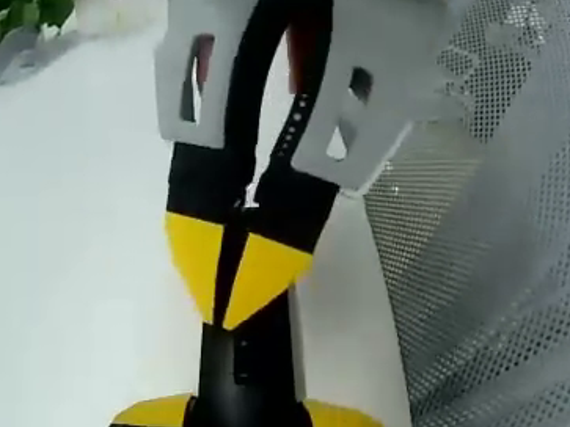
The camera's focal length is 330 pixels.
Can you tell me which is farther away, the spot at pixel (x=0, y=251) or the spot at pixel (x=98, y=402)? the spot at pixel (x=0, y=251)
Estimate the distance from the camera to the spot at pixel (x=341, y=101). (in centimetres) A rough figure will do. 9 centimetres
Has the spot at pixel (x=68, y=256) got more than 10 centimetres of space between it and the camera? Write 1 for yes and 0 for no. 1
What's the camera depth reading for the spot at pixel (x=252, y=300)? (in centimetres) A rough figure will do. 11 centimetres
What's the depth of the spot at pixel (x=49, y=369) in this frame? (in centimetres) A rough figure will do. 11 centimetres
